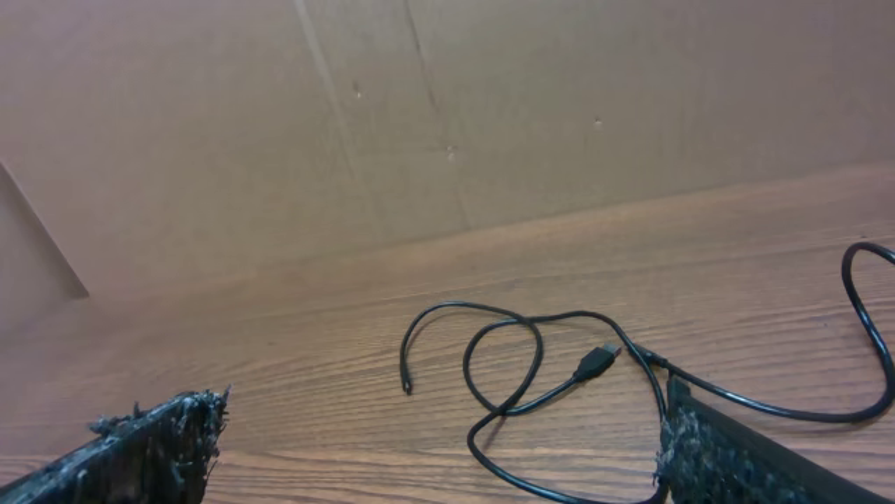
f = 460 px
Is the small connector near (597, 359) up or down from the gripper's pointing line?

down

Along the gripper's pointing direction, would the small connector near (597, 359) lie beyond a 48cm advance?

no

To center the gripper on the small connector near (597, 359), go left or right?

right

